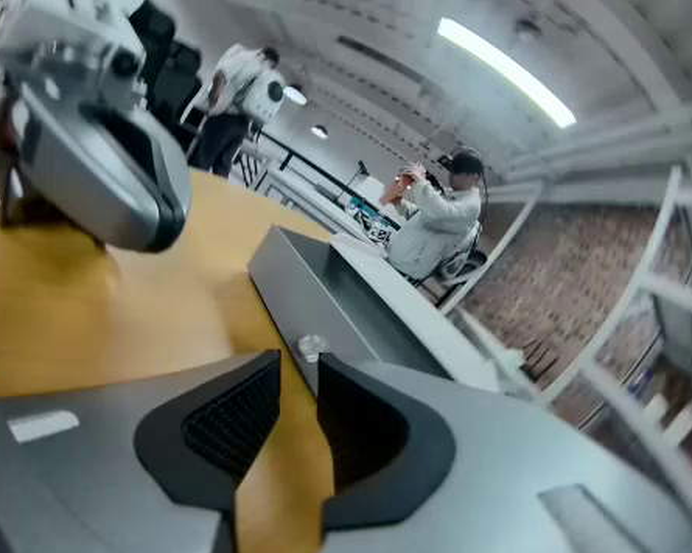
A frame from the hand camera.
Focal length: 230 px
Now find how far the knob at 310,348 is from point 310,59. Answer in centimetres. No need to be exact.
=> Going straight from point 310,59 to the knob at 310,348 covers 539 centimetres.
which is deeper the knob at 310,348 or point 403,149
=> As for the knob at 310,348 and point 403,149, the farther away is point 403,149.
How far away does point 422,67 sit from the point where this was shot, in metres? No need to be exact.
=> Measured from the camera, point 422,67 is 2.51 metres away.
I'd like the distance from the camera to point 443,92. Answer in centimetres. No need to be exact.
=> Relative to the camera, point 443,92 sits at a depth of 274 centimetres.
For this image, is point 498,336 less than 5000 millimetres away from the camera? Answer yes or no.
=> yes
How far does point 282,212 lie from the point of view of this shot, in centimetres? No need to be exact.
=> The depth of point 282,212 is 63 centimetres.
